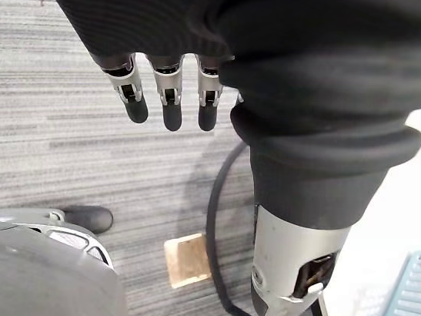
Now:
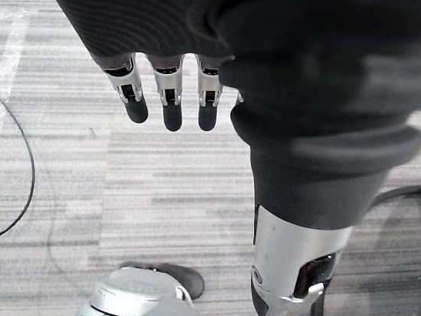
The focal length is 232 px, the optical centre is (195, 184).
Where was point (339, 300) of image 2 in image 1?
[227, 214]
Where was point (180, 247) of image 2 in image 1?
[86, 188]
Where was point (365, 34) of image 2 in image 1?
on the gripper
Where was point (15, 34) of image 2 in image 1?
out of view
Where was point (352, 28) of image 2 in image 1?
on the gripper
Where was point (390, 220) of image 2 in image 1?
hidden
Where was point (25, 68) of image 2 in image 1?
out of view
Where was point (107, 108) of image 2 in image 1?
out of view
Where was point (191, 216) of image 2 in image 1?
[95, 158]
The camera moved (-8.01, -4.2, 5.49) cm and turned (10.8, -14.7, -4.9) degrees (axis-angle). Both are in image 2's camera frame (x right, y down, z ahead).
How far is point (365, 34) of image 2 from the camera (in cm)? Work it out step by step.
Same point in image 1: it moves with the camera, so can't triangulate
Depth by eye ≈ 4.6 cm
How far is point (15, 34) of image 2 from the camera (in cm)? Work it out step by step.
Same point in image 1: out of view, so can't triangulate
Depth by eye ≈ 73.6 cm
